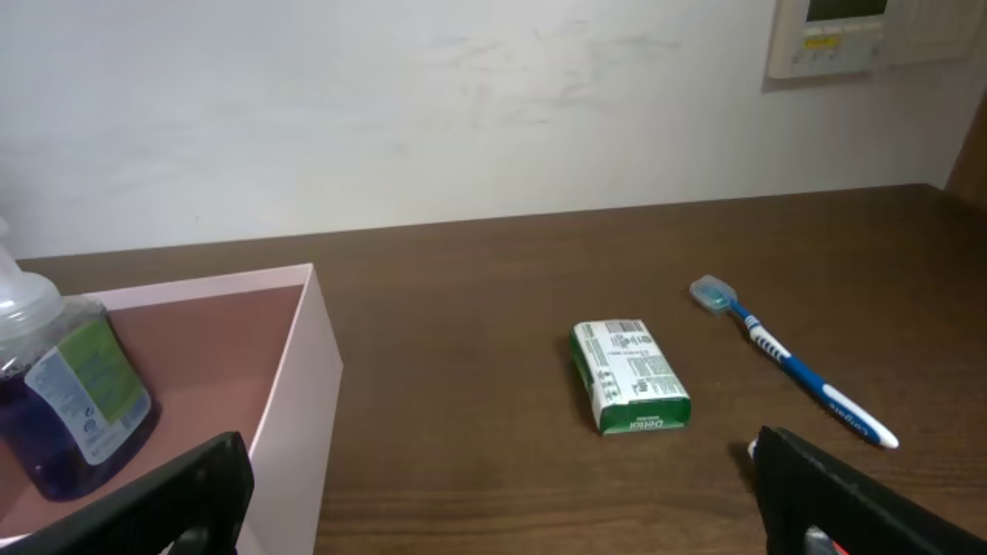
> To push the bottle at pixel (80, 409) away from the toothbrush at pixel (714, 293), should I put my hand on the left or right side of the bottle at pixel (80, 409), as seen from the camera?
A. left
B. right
B. right
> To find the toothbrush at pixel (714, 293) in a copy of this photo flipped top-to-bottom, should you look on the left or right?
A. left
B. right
B. right
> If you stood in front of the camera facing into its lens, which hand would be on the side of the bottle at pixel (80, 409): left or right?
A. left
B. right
B. right
